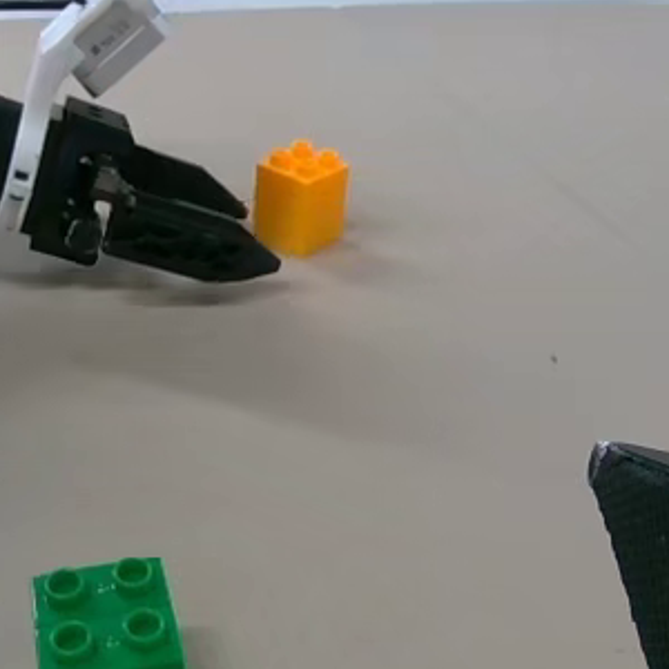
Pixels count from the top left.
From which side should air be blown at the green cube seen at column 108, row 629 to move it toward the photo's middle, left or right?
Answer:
left
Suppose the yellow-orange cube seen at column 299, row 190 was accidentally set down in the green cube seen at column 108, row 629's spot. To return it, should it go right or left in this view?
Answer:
right
